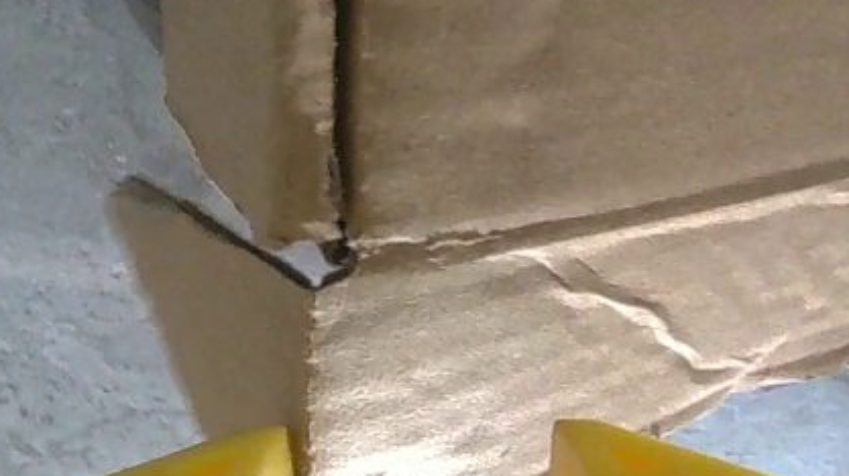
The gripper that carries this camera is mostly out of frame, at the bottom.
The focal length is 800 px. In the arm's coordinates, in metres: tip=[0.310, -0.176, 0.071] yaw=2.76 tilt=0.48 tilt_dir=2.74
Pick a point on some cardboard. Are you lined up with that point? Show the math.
Cardboard: at (634, 27)
Going straight down, the gripper lands at: (411, 456)
Gap right in the image ≈ 0.022 m
Gap up in the image ≈ 0.050 m
Image right, in the arm's axes = (cos(yaw), sin(yaw)) = (cos(2.76), sin(2.76)) = (-0.928, 0.372)
Image up, in the arm's axes = (-sin(yaw), cos(yaw)) = (-0.372, -0.928)
Move = gap right × image right + gap up × image up = 0.022 × (-0.928, 0.372) + 0.050 × (-0.372, -0.928) = (-0.039, -0.038) m
Target = tip + move = (0.310, -0.176) + (-0.039, -0.038) = (0.271, -0.214) m
Length of the move = √((-0.039)² + (-0.038)²) = 0.054 m
Lined up (within 0.02 m)? 0.054 ≥ 0.02, so no
